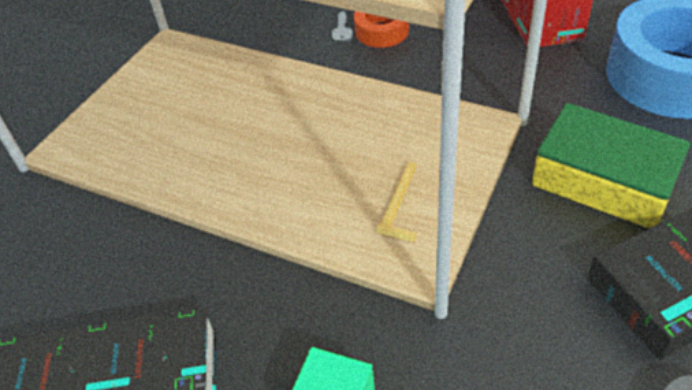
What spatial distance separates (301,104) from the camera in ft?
2.007

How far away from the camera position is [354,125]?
1.932 feet

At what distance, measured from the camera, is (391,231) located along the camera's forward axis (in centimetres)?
50.1

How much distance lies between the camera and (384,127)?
58.4cm

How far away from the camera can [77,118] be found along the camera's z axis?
0.622 m

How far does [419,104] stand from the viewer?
60.0 cm

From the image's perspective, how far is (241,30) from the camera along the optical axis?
707 millimetres

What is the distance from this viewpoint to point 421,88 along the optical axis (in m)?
0.626
